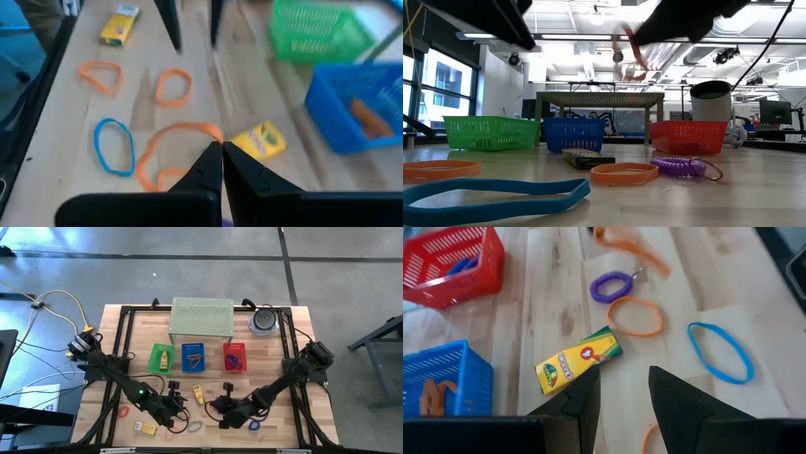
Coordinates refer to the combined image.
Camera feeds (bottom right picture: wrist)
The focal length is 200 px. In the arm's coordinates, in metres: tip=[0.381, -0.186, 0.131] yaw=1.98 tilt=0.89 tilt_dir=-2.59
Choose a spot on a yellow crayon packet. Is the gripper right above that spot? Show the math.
Yellow crayon packet: pixel (578, 360)
Where the gripper would land: (635, 415)
Gap right in the picture: about -0.058 m
Gap up in the picture: about 0.058 m
Picture right, in the arm's axes = (cos(yaw), sin(yaw)) = (cos(1.98), sin(1.98)) = (-0.398, 0.917)
Picture up, in the arm's axes = (-sin(yaw), cos(yaw)) = (-0.917, -0.398)
Move = gap right * picture right + gap up * picture up = -0.058 * (-0.398, 0.917) + 0.058 * (-0.917, -0.398) = (-0.030, -0.076) m
Target = tip + move = (0.381, -0.186) + (-0.030, -0.076) = (0.351, -0.262) m
Length of the move = sqrt((-0.030)^2 + (-0.076)^2) = 0.082 m
Lined up (within 0.02 m)? 0.082 >= 0.02, so no
